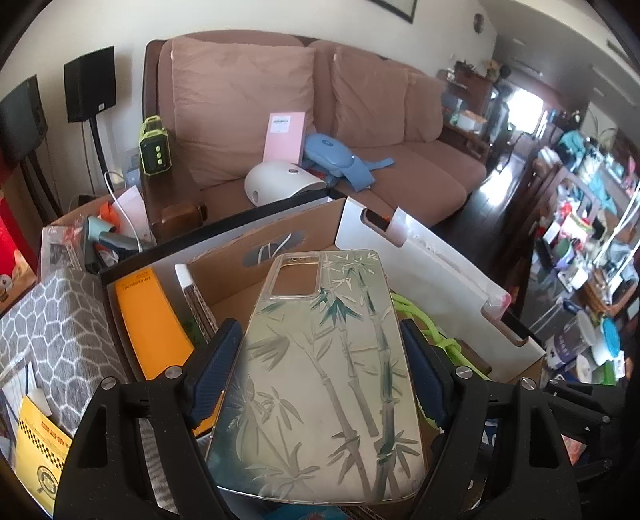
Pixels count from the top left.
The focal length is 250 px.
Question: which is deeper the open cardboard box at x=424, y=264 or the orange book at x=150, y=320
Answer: I think the open cardboard box.

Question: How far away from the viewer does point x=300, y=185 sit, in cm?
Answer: About 55.1 cm from the camera.

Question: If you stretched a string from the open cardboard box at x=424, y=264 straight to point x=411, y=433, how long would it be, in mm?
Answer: Best guess: 159 mm.

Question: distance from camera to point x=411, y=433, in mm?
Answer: About 68 mm from the camera.

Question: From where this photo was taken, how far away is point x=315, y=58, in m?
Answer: The depth is 0.783 m.

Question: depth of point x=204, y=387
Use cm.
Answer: Around 7.1 cm.

